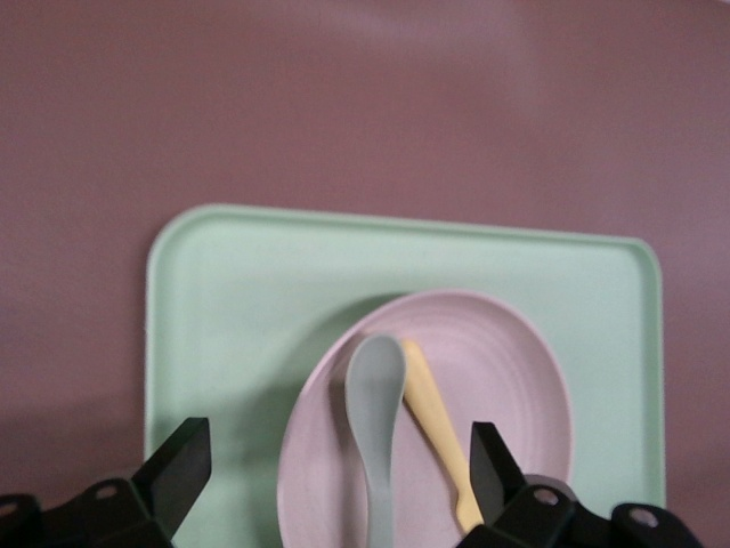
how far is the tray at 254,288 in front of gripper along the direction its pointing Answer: 0.070 m.
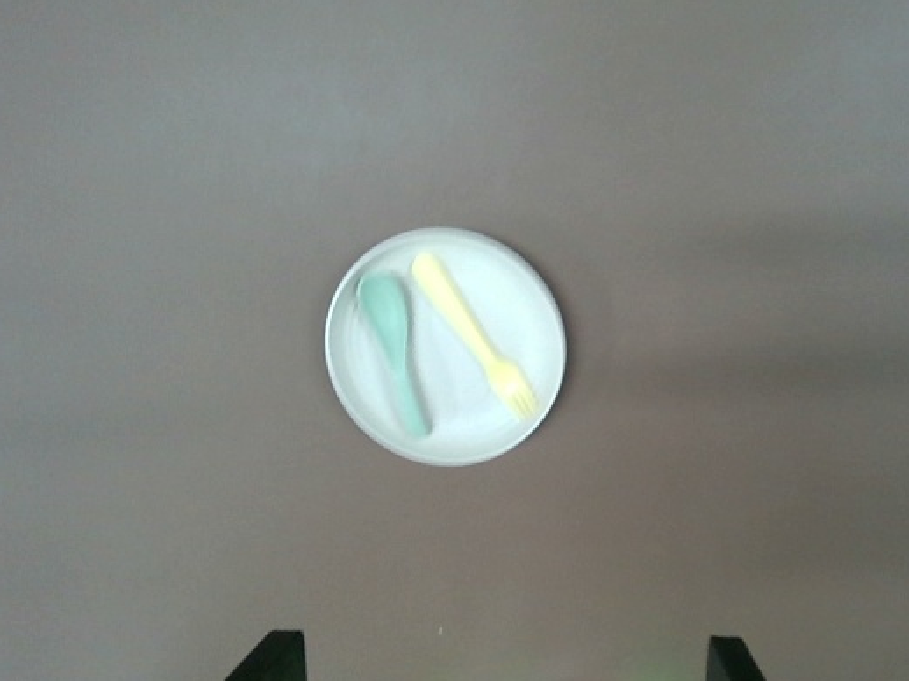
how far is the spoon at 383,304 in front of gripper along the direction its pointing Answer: 0.409 m.
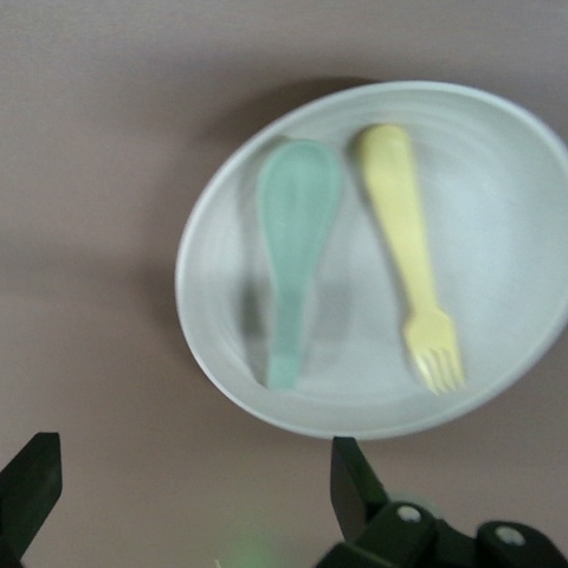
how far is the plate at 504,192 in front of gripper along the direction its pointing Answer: 0.070 m.
